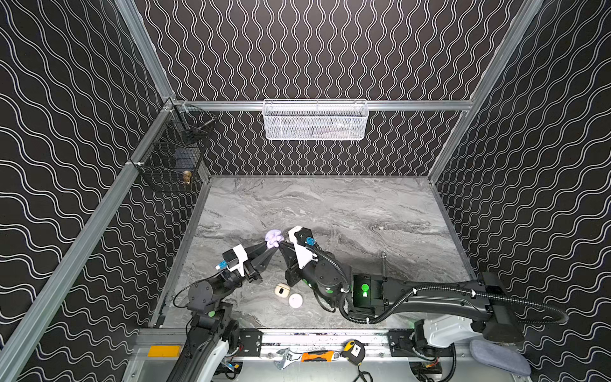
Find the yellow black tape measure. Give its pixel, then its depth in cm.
(354, 352), 72.0 cm
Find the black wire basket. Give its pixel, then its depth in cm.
(172, 161), 97.7 cm
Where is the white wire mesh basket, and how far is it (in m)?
(319, 119), 1.039 m
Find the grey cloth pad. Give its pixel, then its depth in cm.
(500, 357), 71.6 cm
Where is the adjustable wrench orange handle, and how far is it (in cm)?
(309, 356), 73.0 cm
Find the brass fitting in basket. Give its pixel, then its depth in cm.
(186, 174), 83.3 cm
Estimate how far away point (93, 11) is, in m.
0.607
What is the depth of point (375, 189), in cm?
117.7
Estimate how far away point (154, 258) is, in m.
0.867
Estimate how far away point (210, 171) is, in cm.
124.3
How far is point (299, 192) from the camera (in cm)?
116.0
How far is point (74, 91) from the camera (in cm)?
54.9
